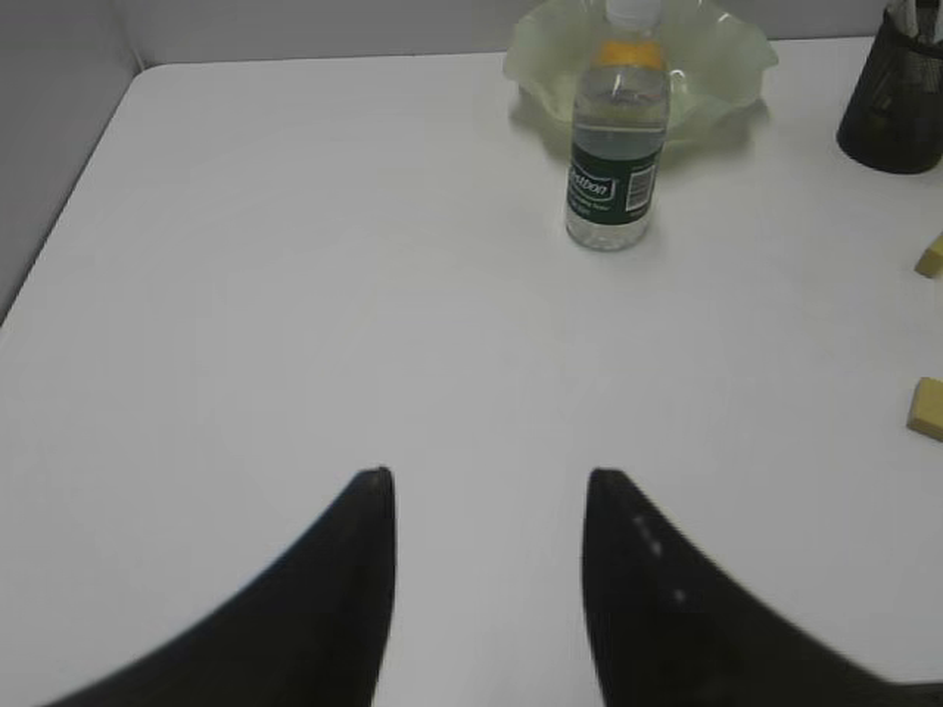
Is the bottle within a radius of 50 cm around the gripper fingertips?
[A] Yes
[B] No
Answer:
[A]
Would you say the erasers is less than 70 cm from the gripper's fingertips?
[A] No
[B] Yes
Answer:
[B]
